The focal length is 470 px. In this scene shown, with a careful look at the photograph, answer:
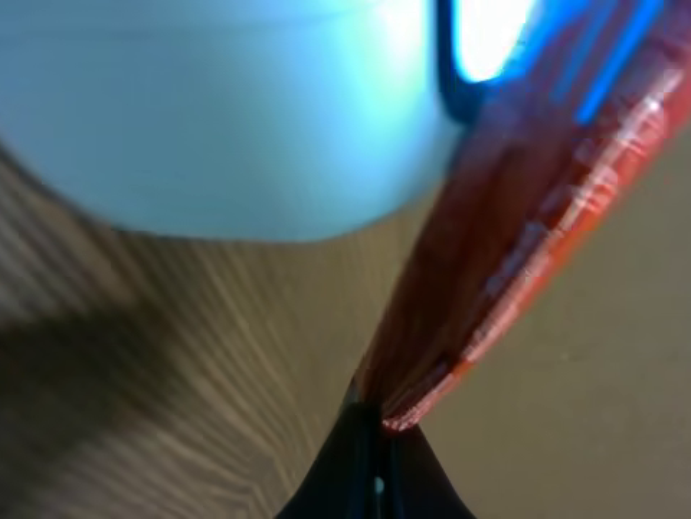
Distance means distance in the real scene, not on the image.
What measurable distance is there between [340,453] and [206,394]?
0.07 metres

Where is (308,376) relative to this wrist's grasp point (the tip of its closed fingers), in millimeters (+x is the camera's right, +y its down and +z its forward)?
(-21, 11, 88)

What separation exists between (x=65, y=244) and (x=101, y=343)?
22 millimetres

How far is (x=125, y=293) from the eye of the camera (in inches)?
3.85

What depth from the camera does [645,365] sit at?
28.1 cm

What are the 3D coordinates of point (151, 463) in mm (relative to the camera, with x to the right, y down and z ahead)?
(-46, 48, 115)

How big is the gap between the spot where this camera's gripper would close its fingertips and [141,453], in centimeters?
5.7

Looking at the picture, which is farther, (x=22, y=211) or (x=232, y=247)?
(x=232, y=247)

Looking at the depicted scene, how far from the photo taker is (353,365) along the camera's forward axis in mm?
221

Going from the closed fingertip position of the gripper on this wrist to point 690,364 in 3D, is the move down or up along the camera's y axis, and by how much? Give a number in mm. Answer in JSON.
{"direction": "down", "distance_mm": 30}

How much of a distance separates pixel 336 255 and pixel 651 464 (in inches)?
12.66

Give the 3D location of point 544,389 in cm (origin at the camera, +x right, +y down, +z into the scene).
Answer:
(14.4, 9.4, 32.6)

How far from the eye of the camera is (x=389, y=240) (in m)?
0.23

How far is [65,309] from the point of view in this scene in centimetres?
8.7

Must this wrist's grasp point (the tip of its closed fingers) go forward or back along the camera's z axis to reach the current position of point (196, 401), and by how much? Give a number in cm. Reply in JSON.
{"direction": "forward", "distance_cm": 3.0}

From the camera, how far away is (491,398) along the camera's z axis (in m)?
0.35

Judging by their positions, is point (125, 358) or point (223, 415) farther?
point (223, 415)

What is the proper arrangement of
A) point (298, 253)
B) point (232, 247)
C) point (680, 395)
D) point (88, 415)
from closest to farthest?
point (88, 415), point (232, 247), point (298, 253), point (680, 395)

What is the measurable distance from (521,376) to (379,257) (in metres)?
0.17

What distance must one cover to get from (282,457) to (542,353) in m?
0.20

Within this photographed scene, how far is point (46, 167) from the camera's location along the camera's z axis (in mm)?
76

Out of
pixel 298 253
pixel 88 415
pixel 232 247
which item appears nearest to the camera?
pixel 88 415

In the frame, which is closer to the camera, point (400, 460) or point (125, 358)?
point (400, 460)

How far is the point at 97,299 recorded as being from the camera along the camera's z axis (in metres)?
0.09

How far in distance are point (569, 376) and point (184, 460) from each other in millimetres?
271

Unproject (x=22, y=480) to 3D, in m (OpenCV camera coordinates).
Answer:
(-0.056, 0.039, 0.086)

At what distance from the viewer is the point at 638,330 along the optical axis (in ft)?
0.88
